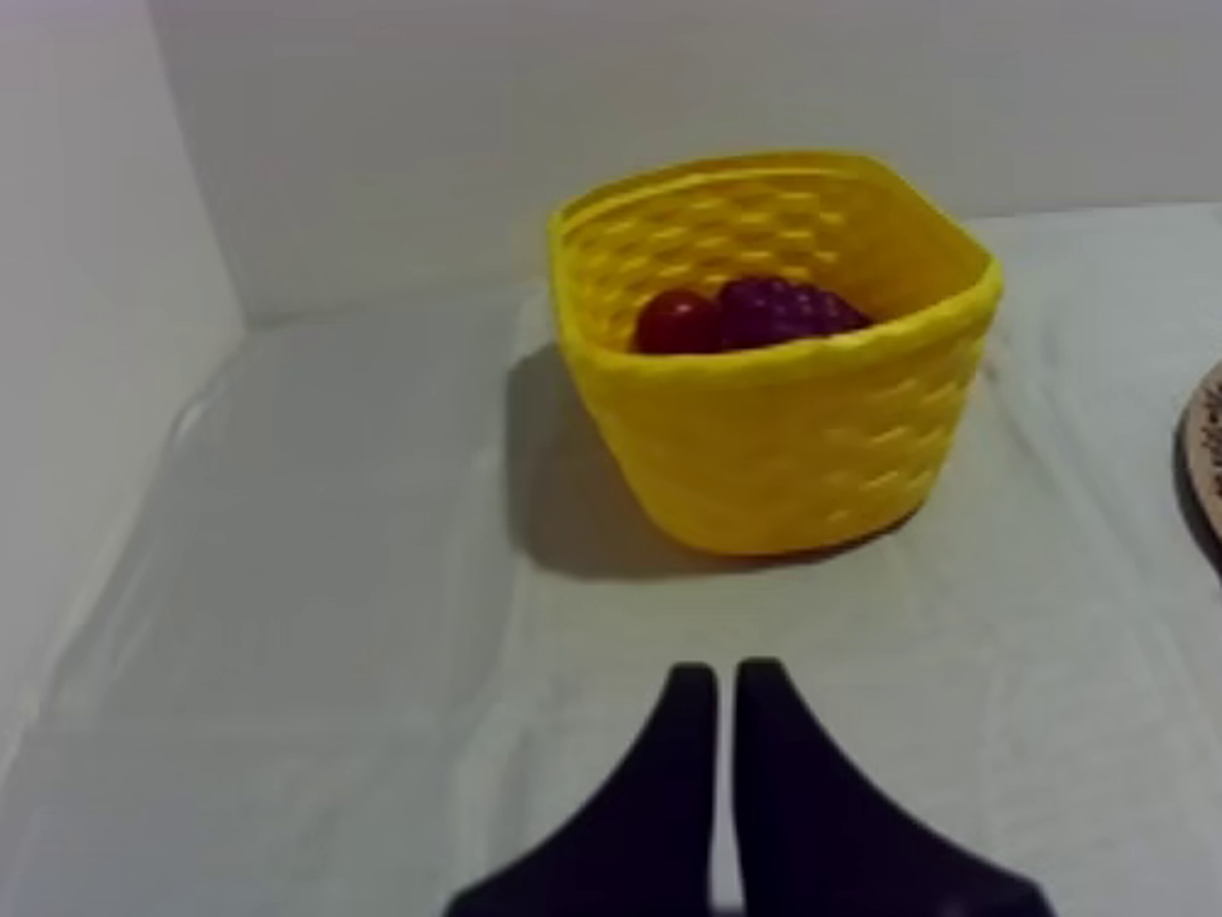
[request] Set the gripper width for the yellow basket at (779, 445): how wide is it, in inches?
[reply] 6.6 inches.
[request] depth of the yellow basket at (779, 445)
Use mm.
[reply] 375 millimeters.
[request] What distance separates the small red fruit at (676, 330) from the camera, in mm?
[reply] 530 millimeters.
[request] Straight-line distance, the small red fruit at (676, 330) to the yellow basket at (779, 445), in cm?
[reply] 17.5 centimeters.
